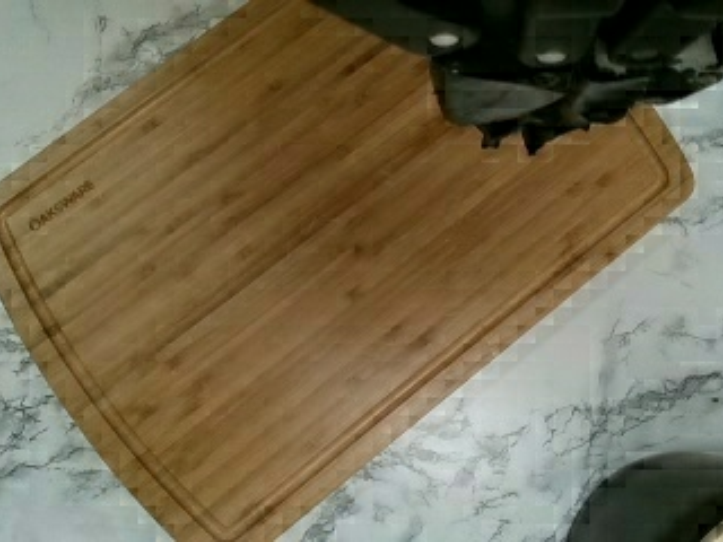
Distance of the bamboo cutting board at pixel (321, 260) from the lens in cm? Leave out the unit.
45.3
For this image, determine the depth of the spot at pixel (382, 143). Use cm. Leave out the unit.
46.5
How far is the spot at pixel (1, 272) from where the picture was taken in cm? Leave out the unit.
46.9
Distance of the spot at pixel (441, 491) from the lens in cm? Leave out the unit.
44.4
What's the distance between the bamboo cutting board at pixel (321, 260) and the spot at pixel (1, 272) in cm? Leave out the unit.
21.1
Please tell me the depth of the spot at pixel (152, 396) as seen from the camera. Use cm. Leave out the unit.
44.7
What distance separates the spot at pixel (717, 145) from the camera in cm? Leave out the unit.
47.2
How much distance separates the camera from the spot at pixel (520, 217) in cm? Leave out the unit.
45.1
